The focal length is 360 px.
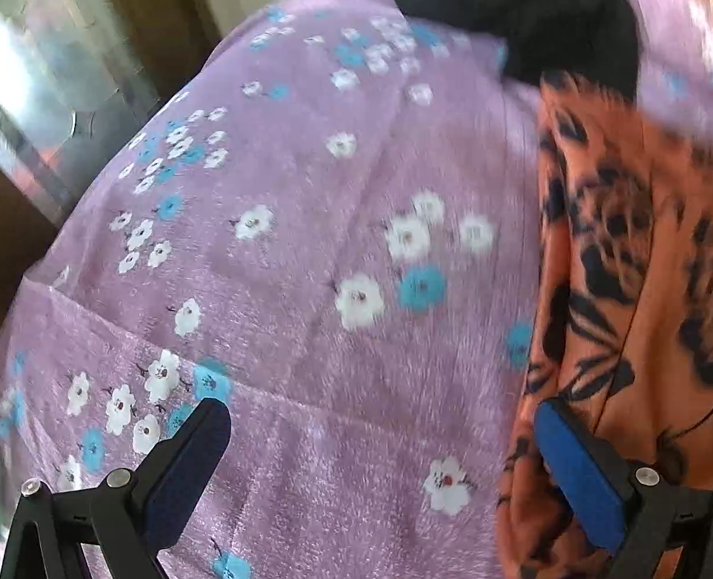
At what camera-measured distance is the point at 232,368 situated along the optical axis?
157 millimetres

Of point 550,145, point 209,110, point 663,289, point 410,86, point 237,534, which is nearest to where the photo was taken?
point 663,289

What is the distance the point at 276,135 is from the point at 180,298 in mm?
140

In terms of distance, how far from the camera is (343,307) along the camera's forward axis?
0.16 metres

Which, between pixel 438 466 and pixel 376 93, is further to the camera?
pixel 376 93

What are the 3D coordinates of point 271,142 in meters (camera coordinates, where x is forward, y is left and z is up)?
(0.243, 0.064, 0.108)

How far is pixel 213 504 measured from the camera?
0.406 ft

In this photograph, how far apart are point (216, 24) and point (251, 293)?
0.88 meters

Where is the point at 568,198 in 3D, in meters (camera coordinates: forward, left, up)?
(0.119, -0.082, 0.036)

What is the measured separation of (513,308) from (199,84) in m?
0.41

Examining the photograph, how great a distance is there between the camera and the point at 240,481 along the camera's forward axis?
0.422 ft

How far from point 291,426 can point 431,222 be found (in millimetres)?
119

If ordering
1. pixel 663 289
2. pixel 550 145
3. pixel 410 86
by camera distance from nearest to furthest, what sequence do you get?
pixel 663 289 → pixel 550 145 → pixel 410 86

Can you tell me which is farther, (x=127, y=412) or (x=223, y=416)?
(x=127, y=412)

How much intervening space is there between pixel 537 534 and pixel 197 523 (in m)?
0.13

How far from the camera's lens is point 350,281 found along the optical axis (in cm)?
17.0

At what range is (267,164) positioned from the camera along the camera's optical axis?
23.0cm

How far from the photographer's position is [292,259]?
184mm

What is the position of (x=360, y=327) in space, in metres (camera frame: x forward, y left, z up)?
(0.157, -0.002, -0.017)

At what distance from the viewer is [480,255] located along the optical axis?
0.537 feet

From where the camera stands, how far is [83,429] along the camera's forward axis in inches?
5.89

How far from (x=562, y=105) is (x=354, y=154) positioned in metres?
0.13

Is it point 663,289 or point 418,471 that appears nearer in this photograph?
point 663,289
